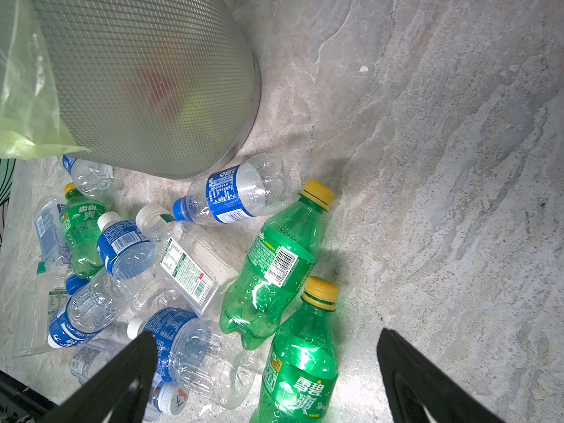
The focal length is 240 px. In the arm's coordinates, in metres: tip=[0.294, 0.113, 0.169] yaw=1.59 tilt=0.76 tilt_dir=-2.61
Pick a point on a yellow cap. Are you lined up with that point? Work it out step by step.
Yellow cap: at (314, 191)
Where the gripper would land if lowered straight down: (322, 295)
Error right in the image: about -0.002 m
Error up in the image: about 0.085 m
Image right, in the arm's axes = (cos(yaw), sin(yaw)) = (cos(1.59), sin(1.59)) = (-0.019, 1.000)
Image up, in the arm's axes = (-sin(yaw), cos(yaw)) = (-1.000, -0.019)
Move = error right * image right + error up * image up = -0.002 * (-0.019, 1.000) + 0.085 * (-1.000, -0.019) = (-0.085, -0.004) m
Goal = tip + move = (0.294, 0.113) + (-0.085, -0.004) = (0.209, 0.109) m
Length of the move = sqrt((-0.085)^2 + (-0.004)^2) = 0.085 m
Lined up (within 0.02 m)? 0.085 >= 0.02, so no
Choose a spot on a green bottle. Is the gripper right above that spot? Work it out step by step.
Green bottle: at (302, 363)
Where the gripper would land if lowered straight down: (322, 295)
Error right in the image: about -0.016 m
Error up in the image: about -0.049 m
Image right, in the arm's axes = (cos(yaw), sin(yaw)) = (cos(1.59), sin(1.59)) = (-0.019, 1.000)
Image up, in the arm's axes = (-sin(yaw), cos(yaw)) = (-1.000, -0.019)
Move = error right * image right + error up * image up = -0.016 * (-0.019, 1.000) + (-0.049) * (-1.000, -0.019) = (0.049, -0.015) m
Goal = tip + move = (0.294, 0.113) + (0.049, -0.015) = (0.343, 0.098) m
Length of the move = sqrt(0.049^2 + (-0.015)^2) = 0.051 m
Lined up (within 0.02 m)? 0.051 >= 0.02, so no
